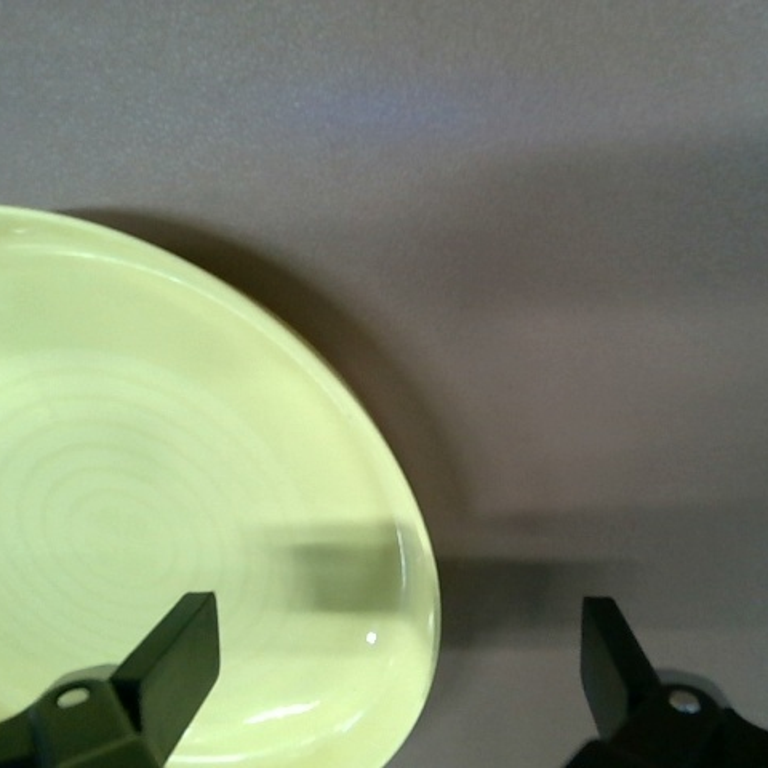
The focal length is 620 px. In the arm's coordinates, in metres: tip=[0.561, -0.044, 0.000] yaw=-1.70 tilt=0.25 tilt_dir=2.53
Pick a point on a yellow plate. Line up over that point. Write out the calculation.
Yellow plate: at (143, 444)
Where the gripper would land: (406, 611)
Error right in the image ≈ -0.067 m
Error up in the image ≈ 0.045 m
Image right, in the arm's axes = (cos(yaw), sin(yaw)) = (cos(-1.70), sin(-1.70)) = (-0.129, -0.992)
Image up, in the arm's axes = (-sin(yaw), cos(yaw)) = (0.992, -0.129)
Move = error right * image right + error up * image up = -0.067 * (-0.129, -0.992) + 0.045 * (0.992, -0.129) = (0.053, 0.061) m
Goal = tip + move = (0.561, -0.044) + (0.053, 0.061) = (0.614, 0.017) m
Length of the move = sqrt(0.053^2 + 0.061^2) = 0.081 m
Lined up to begin with (within 0.02 m)? 0.081 >= 0.02, so no
